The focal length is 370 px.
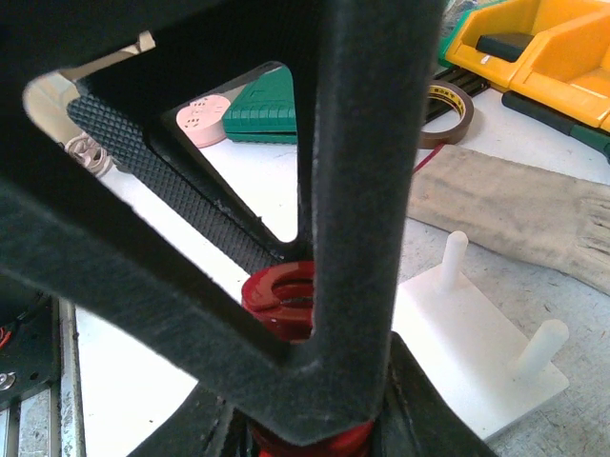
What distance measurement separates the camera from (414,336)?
273mm

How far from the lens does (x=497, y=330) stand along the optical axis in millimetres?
275

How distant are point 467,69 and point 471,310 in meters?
0.378

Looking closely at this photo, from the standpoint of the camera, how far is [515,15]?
53.3 centimetres

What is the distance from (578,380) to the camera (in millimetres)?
250

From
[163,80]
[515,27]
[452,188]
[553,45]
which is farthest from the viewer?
[515,27]

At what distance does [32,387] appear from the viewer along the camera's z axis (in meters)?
0.286

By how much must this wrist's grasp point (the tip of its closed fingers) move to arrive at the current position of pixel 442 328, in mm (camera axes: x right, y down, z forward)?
(107, 46, 188)

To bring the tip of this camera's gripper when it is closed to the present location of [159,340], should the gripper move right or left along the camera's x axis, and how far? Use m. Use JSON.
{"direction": "left", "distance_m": 0.020}

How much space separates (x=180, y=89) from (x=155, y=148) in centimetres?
1.5

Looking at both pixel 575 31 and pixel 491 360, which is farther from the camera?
pixel 575 31

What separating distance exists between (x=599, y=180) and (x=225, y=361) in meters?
0.456

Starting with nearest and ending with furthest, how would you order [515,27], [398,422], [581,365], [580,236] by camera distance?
[398,422], [581,365], [580,236], [515,27]

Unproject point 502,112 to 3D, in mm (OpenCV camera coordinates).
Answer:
(260, -148, 475)

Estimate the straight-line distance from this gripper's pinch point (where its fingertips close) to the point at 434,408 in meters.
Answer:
0.044

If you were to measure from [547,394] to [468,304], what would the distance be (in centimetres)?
7.6

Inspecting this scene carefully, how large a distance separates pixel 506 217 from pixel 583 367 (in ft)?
0.422

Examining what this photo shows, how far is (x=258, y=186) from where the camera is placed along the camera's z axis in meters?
0.432

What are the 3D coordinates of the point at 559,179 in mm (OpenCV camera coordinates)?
(253, -47, 360)

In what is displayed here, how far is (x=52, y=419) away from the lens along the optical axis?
0.896 feet

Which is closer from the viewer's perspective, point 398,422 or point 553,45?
point 398,422

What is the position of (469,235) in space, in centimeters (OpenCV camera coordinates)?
(15.0, 0.8, 33.0)

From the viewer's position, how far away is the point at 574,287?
298mm

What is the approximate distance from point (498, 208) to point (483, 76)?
0.257 metres

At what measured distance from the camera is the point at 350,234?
0.044 metres

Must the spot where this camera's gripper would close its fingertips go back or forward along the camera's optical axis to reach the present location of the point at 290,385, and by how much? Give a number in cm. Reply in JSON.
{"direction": "back", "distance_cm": 4.2}
